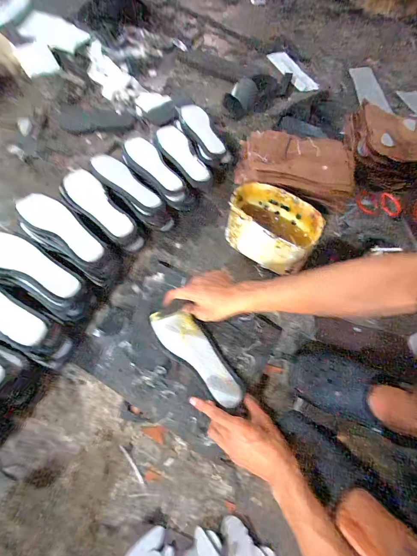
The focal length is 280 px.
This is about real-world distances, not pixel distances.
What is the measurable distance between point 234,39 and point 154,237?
1.154 metres

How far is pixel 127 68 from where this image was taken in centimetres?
106.3

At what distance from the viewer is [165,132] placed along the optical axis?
77.2 centimetres

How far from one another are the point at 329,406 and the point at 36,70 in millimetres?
1425

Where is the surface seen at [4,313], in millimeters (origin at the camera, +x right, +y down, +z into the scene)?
(-359, 62, 489)

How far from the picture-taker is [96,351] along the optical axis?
1.782ft

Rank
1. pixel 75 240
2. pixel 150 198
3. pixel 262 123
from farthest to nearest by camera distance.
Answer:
pixel 262 123, pixel 150 198, pixel 75 240

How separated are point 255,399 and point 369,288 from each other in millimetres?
278

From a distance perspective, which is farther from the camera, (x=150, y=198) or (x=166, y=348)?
(x=150, y=198)

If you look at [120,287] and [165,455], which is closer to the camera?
[165,455]

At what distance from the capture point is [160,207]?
65.2 centimetres

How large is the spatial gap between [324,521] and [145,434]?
0.296 m

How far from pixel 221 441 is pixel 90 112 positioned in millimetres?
1026

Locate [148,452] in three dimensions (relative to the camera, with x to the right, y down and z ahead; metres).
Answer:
(-0.103, 0.301, 0.477)

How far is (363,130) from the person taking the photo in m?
0.771

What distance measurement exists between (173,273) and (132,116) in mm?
627

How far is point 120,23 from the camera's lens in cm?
112.1

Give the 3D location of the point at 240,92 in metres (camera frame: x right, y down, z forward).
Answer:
(0.105, -0.611, 0.915)

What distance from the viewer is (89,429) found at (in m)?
0.491

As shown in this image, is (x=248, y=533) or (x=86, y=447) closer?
(x=248, y=533)

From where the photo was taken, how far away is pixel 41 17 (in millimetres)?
1070

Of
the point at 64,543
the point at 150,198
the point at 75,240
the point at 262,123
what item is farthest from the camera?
the point at 262,123

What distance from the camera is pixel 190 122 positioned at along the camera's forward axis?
2.612 ft
